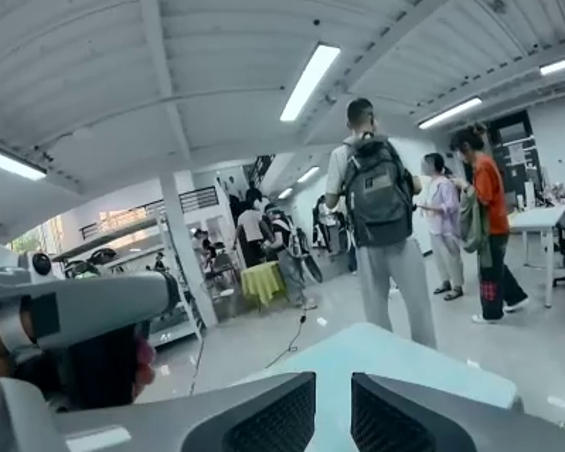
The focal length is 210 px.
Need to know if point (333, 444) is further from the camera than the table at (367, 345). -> Nope.
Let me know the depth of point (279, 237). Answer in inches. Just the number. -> 117.1
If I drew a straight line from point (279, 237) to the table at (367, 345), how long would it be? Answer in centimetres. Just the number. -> 240.1
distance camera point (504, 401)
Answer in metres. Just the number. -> 0.187
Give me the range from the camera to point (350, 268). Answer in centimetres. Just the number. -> 417.6
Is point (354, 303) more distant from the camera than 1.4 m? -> Yep.
